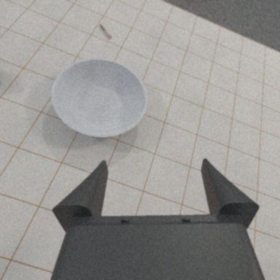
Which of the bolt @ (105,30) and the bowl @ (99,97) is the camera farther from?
Probably the bolt.

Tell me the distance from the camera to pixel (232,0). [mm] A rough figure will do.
Depth: 1755 millimeters.

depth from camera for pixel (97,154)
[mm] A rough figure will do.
Somewhere near 271 millimeters.

